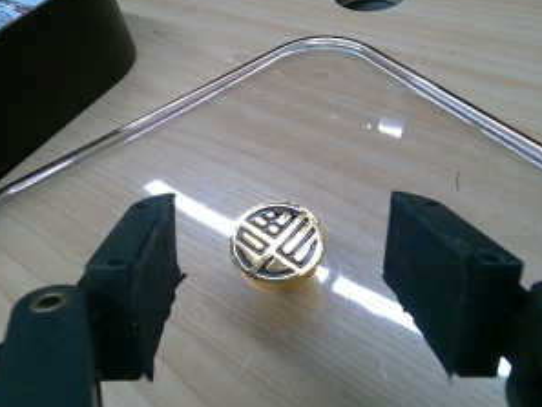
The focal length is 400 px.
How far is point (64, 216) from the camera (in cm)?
19.8
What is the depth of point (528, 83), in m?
0.206
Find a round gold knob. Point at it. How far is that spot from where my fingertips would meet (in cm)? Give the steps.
Where the fingertips would meet: pixel (278, 214), depth ≈ 11.2 cm
Round gold knob: pixel (276, 241), depth ≈ 13.7 cm
Ahead = object depth - fingertip depth = 13.7 - 11.2 = 2.5 cm
Right of the fingertips ≈ 0.1 cm
Down from the fingertips ≈ 1.1 cm
Straight-line distance = sqrt(ahead^2 + right^2 + down^2) = sqrt(2.5^2 + 0.1^2 + 1.1^2) = 2.7 cm
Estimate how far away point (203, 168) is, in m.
0.204
